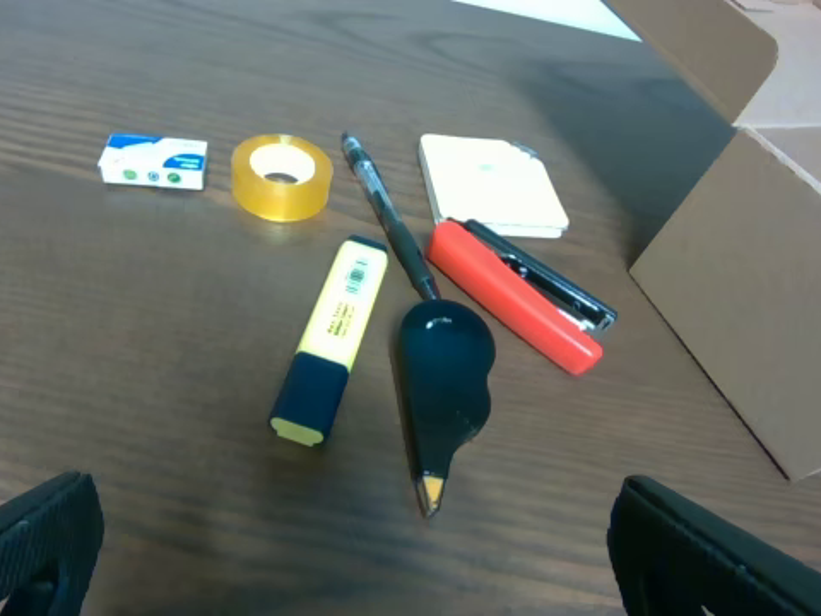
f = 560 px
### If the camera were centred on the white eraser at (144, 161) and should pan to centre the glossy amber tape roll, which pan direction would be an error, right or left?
left

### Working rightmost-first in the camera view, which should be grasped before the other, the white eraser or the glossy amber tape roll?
the glossy amber tape roll

